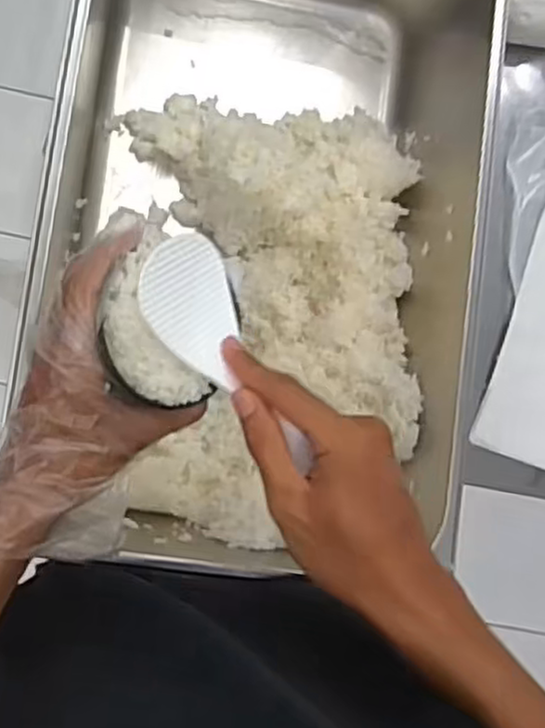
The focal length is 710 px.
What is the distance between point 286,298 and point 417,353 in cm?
11.6

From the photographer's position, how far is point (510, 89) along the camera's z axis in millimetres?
714

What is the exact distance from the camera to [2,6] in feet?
4.626

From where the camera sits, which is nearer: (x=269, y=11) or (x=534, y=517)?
(x=269, y=11)

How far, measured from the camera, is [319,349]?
58.7 centimetres

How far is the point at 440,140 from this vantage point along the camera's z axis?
1.999ft

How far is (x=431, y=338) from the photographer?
0.583 meters

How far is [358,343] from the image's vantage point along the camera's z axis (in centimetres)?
58.7

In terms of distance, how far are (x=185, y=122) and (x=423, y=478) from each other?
1.155 ft

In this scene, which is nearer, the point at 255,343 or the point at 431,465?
the point at 431,465

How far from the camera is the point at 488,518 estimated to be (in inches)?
65.67

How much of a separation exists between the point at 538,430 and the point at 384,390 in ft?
0.671

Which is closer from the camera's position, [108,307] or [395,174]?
[108,307]

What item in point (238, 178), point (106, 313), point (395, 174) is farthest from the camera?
point (395, 174)

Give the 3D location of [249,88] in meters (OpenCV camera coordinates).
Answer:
(-0.023, -0.260, 0.654)

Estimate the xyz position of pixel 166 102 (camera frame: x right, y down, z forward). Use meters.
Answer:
(-0.096, -0.236, 0.618)

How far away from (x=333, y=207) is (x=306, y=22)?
21.2 cm

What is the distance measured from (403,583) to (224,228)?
345 mm

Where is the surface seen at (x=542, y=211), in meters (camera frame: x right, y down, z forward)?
(0.252, -0.148, 0.707)

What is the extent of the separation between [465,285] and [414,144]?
167 millimetres

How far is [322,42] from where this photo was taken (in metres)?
0.675

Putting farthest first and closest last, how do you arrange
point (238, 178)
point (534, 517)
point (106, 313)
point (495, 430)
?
1. point (534, 517)
2. point (495, 430)
3. point (238, 178)
4. point (106, 313)

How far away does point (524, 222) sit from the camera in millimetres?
706
